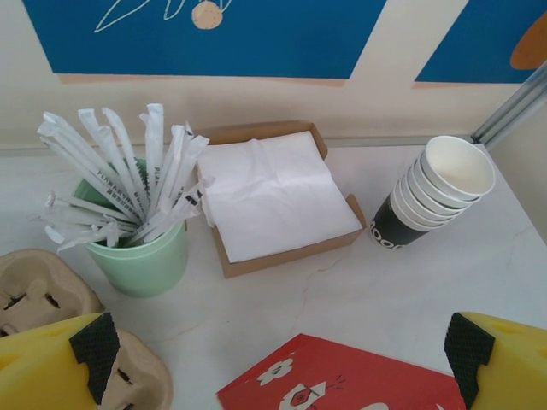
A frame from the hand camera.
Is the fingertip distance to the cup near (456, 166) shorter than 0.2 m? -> no
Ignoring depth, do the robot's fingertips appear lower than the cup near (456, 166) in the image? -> yes
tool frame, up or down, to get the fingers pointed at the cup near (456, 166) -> down
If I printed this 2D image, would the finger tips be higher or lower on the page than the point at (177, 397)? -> higher
